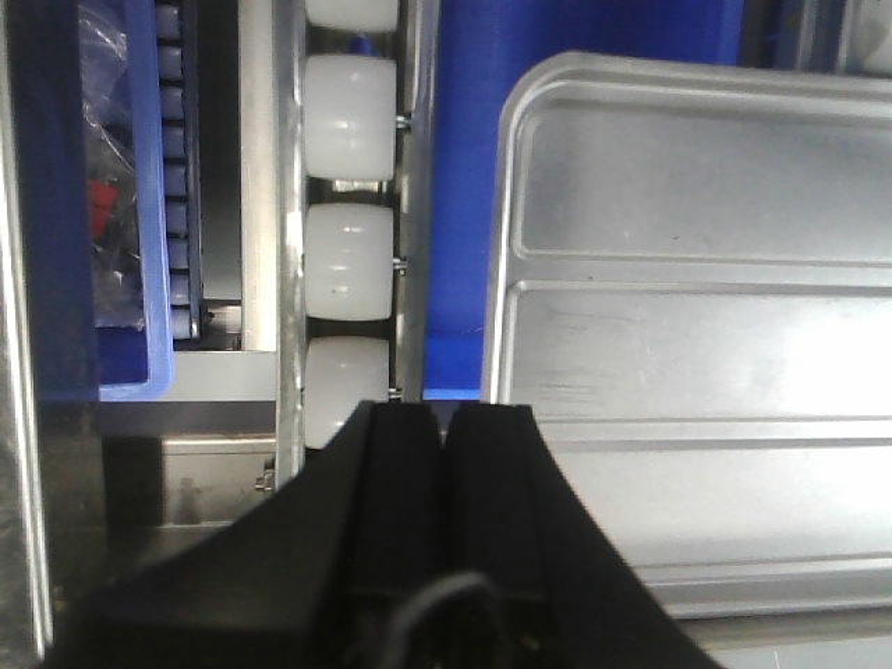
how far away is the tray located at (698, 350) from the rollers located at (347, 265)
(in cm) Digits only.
9.4
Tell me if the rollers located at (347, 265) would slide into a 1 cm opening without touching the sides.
no
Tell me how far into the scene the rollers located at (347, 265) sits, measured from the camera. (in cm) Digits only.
17.8
